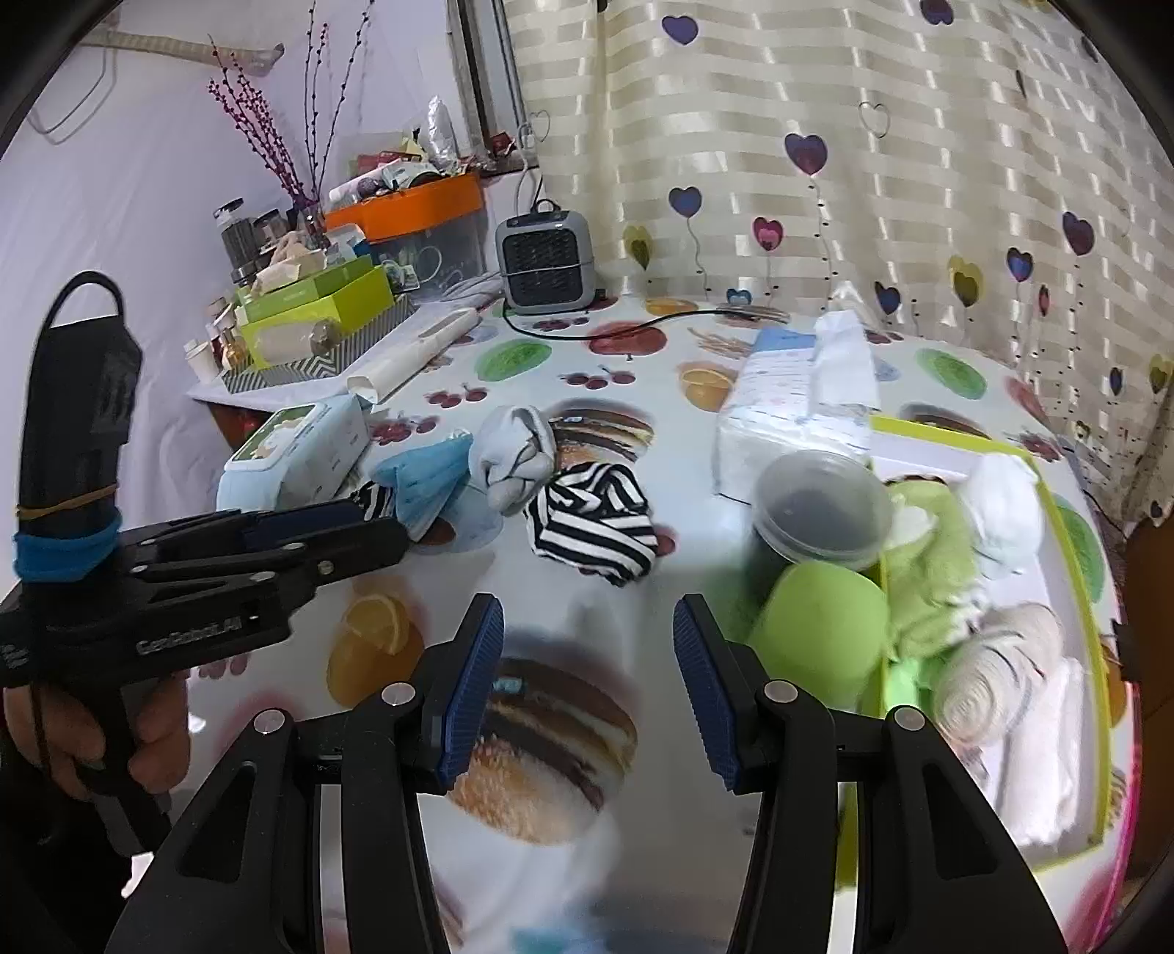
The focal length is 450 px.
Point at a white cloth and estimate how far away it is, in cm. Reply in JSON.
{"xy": [511, 455], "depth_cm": 27.1}
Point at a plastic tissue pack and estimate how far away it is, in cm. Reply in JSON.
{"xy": [805, 392], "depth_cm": 22.4}
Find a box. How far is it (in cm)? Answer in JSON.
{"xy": [332, 279], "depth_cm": 56.0}
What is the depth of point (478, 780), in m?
0.168
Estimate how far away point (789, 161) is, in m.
0.458
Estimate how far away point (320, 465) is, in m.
0.308
